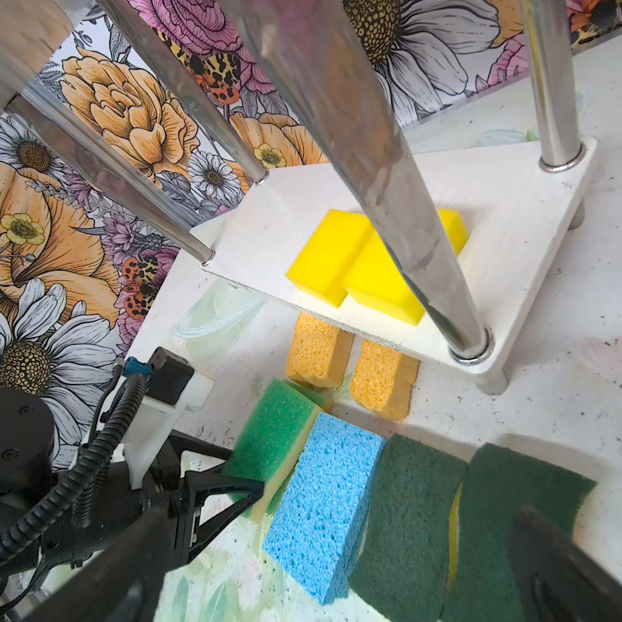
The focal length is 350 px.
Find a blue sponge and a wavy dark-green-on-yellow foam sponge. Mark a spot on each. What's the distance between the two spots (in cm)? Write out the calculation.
Blue sponge: at (312, 540), depth ≈ 27.9 cm
Wavy dark-green-on-yellow foam sponge: at (398, 575), depth ≈ 24.0 cm
Offset across the image ≈ 6.2 cm
Depth offset = 27.9 - 24.0 = 3.9 cm
Total distance = √(offset across the image² + depth offset²) = √(6.2² + 3.9²) = 7.3 cm
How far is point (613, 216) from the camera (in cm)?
29.4
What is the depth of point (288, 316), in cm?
48.5
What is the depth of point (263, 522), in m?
0.352
